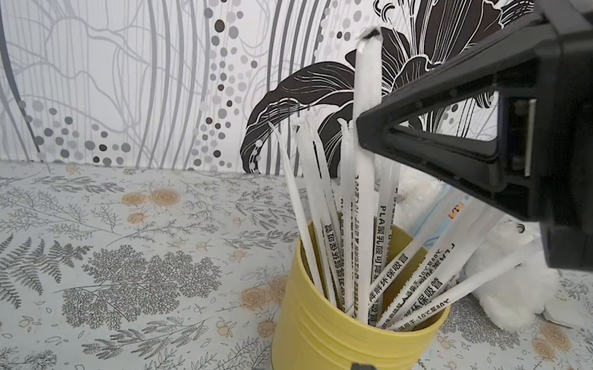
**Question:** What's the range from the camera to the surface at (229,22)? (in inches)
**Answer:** Approximately 20.3 in

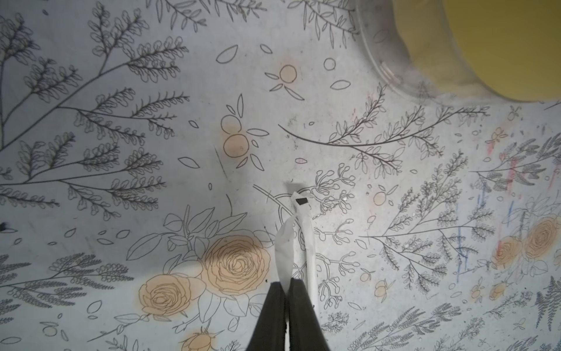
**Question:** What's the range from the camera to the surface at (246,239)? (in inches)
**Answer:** Approximately 4.5 in

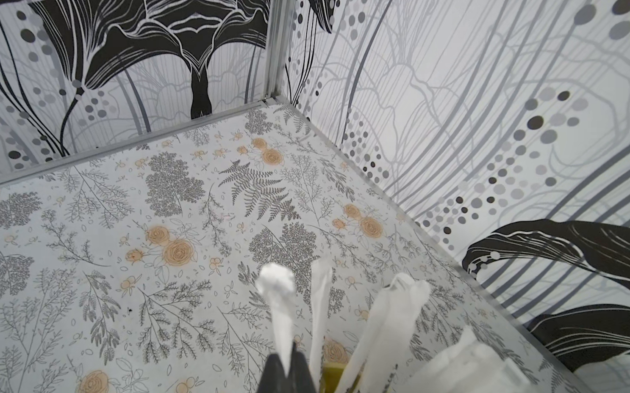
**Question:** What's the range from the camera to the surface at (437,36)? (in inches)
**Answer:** Approximately 16.6 in

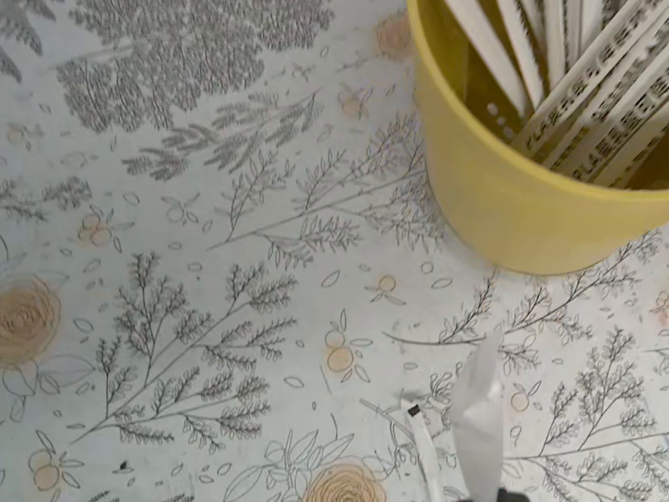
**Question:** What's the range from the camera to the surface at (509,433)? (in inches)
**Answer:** Approximately 9.6 in

